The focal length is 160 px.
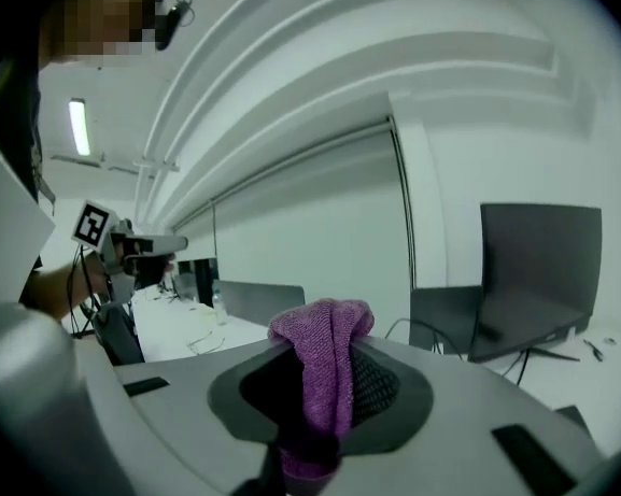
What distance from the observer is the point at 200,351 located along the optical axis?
594 millimetres

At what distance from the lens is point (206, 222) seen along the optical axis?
1750 mm

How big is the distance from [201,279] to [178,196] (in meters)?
1.153

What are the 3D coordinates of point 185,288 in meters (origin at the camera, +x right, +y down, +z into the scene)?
(-1.308, 0.419, 1.461)

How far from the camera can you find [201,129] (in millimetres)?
1188

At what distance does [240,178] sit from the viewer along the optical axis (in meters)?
1.256

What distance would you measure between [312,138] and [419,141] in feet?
1.993

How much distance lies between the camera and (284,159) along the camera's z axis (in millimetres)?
1031

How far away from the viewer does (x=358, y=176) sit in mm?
800

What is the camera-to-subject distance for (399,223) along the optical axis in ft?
2.315

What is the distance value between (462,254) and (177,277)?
2.380 metres

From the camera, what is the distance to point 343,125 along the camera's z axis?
2.450 ft

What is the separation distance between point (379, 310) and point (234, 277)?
1.277 metres

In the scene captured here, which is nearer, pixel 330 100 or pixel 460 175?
pixel 460 175

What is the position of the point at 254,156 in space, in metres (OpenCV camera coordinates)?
(-0.382, -0.612, 0.991)

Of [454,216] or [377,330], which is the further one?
[377,330]

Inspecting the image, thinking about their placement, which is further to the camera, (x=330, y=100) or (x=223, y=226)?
(x=223, y=226)

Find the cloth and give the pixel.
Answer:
(323, 379)
